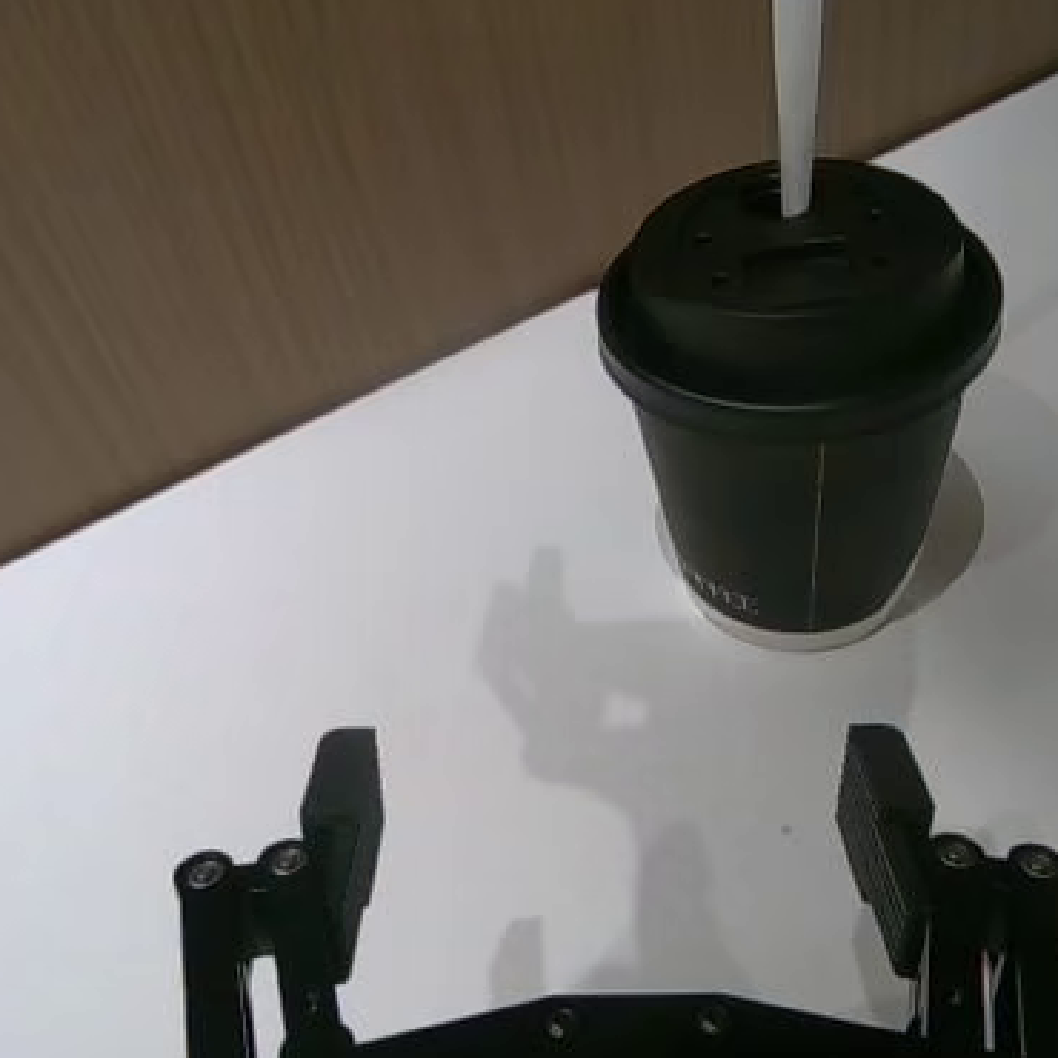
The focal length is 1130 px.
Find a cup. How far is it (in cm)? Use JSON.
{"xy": [793, 356], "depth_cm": 23.3}
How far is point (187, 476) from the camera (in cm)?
38.9
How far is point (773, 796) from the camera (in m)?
0.27
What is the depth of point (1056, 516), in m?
0.32
